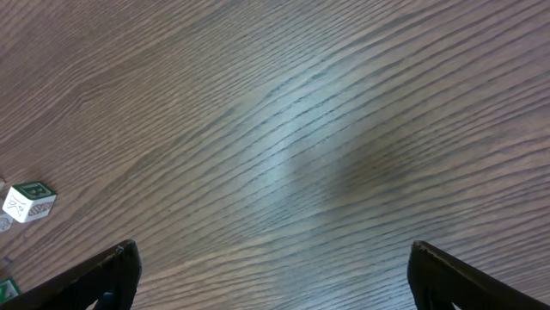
### By how much, and which way, is the green-marked block off to the side of the gripper?
Left by 25.8 cm.

### how far do I still have to push forward to be even with the green-marked block
About 17.0 cm.

